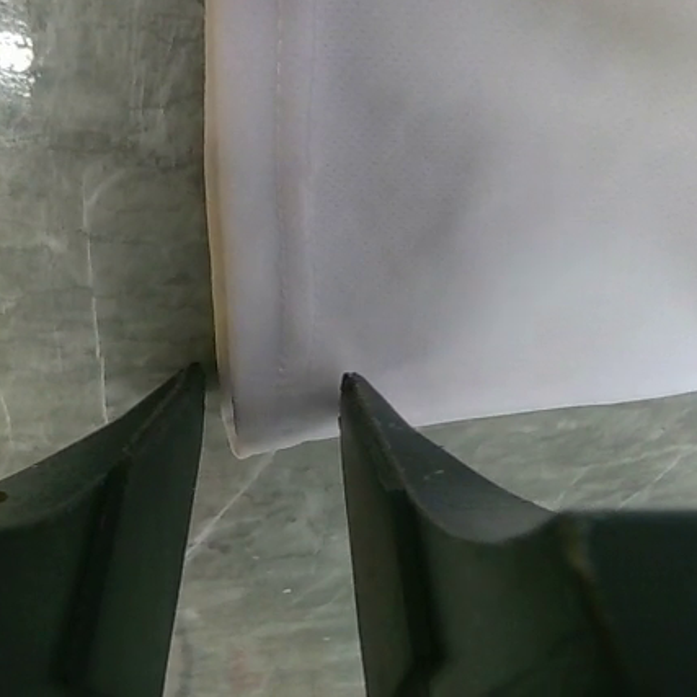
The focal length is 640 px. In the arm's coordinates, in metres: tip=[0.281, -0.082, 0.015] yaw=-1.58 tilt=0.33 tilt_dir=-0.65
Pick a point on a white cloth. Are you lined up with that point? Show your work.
White cloth: pixel (514, 142)
Going straight down, the gripper lands at: (267, 370)
Offset right in the picture ≈ 0.052 m
Offset up in the picture ≈ 0.053 m
Picture right, in the arm's axes = (cos(yaw), sin(yaw)) = (cos(-1.58), sin(-1.58)) = (-0.009, -1.000)
Picture up, in the arm's axes = (-sin(yaw), cos(yaw)) = (1.000, -0.009)
Move = offset right · picture right + offset up · picture up = 0.052 · (-0.009, -1.000) + 0.053 · (1.000, -0.009) = (0.053, -0.052) m
Target = tip + move = (0.281, -0.082) + (0.053, -0.052) = (0.334, -0.134) m
Length of the move = √(0.053² + (-0.052)²) = 0.074 m
Lined up (within 0.02 m)? 0.074 ≥ 0.02, so no
